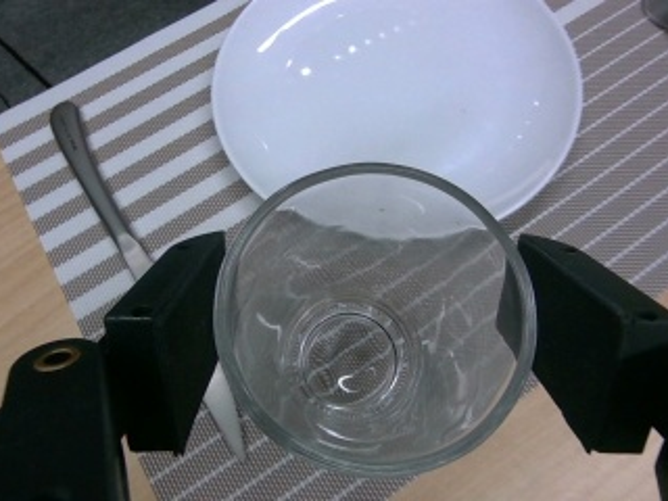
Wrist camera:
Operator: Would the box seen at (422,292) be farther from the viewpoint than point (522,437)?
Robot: This photo doesn't show any box.
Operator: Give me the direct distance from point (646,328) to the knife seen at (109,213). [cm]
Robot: Close to 24.7 centimeters.
